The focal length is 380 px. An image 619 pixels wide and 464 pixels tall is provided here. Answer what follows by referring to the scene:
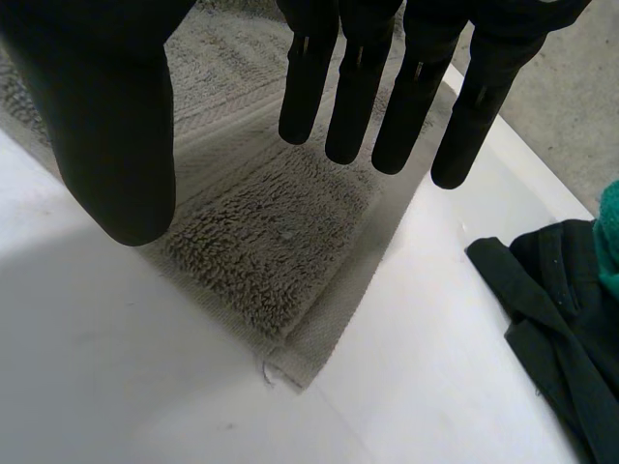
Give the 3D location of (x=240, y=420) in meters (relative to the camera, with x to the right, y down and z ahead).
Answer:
(-0.019, 0.054, 0.108)

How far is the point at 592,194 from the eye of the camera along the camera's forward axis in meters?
0.519

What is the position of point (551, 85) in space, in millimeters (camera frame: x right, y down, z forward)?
(327, -191, 503)

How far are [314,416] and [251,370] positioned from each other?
2.5 cm

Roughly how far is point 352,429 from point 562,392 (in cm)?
13.0

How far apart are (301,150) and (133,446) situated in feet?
0.498

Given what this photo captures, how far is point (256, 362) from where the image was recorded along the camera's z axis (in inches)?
4.73

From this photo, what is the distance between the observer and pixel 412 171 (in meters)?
0.264

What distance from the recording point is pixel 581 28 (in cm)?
46.6

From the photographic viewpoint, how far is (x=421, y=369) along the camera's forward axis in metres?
0.161

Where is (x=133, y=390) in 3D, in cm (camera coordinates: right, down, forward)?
(-4.4, 4.2, 9.7)

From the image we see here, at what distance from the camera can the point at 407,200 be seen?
0.237 metres

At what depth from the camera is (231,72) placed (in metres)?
0.205

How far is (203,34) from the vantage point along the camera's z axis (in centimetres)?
21.1

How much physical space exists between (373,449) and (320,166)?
5.24 inches

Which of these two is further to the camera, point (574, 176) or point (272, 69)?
point (574, 176)

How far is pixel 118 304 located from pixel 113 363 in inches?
0.66

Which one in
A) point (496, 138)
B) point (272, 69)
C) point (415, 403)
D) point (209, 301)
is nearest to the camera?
point (209, 301)

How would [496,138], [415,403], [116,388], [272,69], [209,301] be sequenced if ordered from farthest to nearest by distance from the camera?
[496,138]
[272,69]
[415,403]
[209,301]
[116,388]

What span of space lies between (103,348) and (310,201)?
4.37 inches

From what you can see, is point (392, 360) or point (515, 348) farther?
point (515, 348)

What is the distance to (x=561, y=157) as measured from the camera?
52.4 centimetres
